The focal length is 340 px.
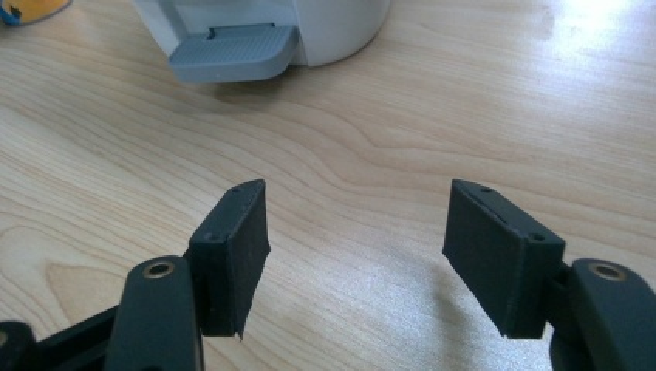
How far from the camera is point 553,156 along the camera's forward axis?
14.6 centimetres

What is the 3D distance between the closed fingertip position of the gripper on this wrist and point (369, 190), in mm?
39

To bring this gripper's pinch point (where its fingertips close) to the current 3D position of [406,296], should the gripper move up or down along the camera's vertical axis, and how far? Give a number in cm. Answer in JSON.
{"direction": "down", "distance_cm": 3.3}

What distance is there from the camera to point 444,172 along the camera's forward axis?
5.89 inches

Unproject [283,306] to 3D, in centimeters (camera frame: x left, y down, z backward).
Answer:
(1.6, 4.5, -12.4)

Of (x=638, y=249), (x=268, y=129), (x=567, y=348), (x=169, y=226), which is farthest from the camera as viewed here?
(x=268, y=129)

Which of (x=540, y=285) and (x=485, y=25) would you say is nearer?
(x=540, y=285)

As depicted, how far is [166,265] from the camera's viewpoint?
0.217 ft

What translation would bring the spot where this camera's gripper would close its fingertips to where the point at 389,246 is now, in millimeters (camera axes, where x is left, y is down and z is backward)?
(-15, 18, -20)

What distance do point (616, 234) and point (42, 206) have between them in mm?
258

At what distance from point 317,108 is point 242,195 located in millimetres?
110

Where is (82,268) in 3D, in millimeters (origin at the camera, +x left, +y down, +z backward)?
(107, 37, -146)

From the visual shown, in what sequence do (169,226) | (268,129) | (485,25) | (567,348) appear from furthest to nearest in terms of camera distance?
(485,25), (268,129), (169,226), (567,348)

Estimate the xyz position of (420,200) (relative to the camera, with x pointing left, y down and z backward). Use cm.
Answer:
(-3.9, 0.6, -14.3)

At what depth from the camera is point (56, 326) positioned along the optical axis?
5.18 inches

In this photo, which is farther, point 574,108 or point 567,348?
point 574,108

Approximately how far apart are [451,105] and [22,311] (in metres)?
0.214

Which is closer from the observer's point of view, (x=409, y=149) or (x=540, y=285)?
(x=540, y=285)

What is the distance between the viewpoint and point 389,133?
168mm

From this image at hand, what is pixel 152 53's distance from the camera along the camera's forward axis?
0.252m

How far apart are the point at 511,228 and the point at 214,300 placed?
0.210 ft

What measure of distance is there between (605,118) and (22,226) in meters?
0.285

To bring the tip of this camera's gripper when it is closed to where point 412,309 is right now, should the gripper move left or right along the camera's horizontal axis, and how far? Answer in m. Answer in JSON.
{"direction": "right", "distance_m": 0.021}

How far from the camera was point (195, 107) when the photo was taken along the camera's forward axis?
0.669 ft

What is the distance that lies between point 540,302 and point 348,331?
6.5 cm

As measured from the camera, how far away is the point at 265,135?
0.180m

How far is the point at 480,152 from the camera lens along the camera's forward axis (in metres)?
0.153
